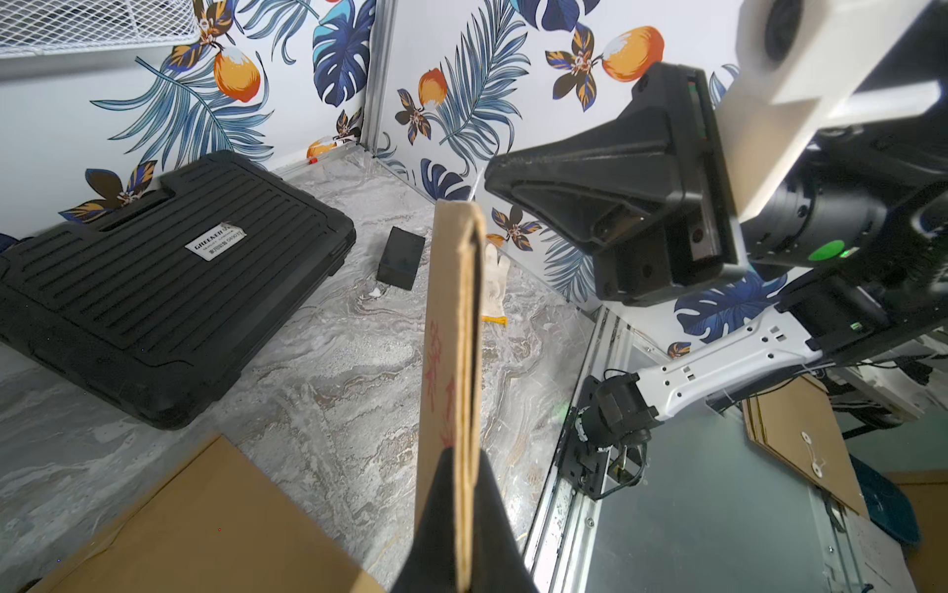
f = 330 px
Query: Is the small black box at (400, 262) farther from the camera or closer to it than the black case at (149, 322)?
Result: Farther
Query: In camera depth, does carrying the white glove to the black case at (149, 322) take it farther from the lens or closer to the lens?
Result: Closer
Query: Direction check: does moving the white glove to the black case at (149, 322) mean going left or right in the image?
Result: Left
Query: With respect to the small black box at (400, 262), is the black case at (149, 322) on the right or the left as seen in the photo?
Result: Left
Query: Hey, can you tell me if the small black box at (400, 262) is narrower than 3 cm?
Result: No
